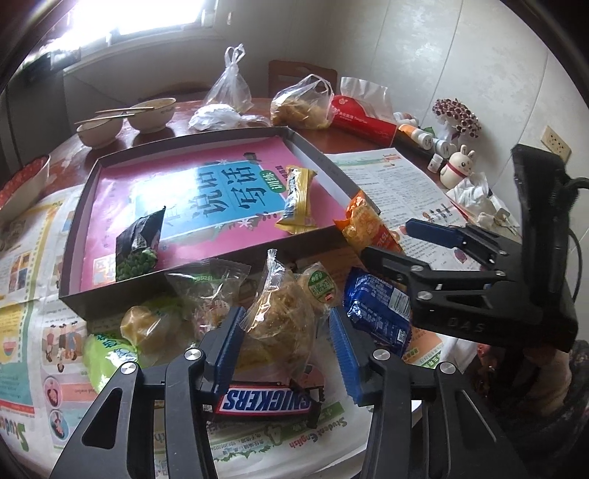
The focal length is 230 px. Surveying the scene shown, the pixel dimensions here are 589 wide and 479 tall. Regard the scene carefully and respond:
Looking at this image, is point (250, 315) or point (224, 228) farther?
point (224, 228)

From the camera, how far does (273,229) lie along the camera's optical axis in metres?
0.218

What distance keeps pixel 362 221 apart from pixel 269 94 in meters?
1.158

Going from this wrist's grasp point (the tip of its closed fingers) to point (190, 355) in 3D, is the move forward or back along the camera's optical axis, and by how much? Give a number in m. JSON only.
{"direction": "back", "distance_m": 0.058}

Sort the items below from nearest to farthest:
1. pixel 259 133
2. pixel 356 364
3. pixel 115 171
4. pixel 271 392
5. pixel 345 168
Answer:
1. pixel 356 364
2. pixel 271 392
3. pixel 115 171
4. pixel 259 133
5. pixel 345 168

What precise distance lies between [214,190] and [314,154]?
0.484ft

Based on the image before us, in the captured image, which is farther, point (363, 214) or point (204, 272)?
point (363, 214)

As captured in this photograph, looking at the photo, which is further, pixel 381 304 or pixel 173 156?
pixel 173 156

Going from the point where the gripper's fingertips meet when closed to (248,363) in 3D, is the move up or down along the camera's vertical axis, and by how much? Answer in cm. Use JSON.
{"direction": "down", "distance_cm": 4.3}

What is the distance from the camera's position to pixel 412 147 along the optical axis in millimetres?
502

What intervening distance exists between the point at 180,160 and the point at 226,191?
10.5cm

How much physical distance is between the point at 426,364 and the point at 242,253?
18.5 cm

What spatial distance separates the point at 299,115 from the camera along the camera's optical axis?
42.4 centimetres

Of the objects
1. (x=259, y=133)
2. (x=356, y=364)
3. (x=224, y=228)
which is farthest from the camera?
(x=259, y=133)

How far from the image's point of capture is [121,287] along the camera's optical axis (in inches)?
4.90

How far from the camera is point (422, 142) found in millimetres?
457

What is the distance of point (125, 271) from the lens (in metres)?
0.143

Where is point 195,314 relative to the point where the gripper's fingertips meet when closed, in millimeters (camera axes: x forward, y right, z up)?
(0, -59, -4)

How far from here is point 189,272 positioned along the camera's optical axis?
0.138 metres

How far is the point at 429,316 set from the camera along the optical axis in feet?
0.332

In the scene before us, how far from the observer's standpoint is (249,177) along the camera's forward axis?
10.65 inches

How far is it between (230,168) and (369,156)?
0.910ft

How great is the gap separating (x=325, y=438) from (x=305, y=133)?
0.502 m

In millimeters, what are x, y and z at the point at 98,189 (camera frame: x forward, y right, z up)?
(205, -244, 80)

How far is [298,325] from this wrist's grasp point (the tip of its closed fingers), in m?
0.010

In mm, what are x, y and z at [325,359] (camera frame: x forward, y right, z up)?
(157, 27, -80)

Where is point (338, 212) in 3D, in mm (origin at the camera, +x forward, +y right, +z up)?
(250, 55, 45)
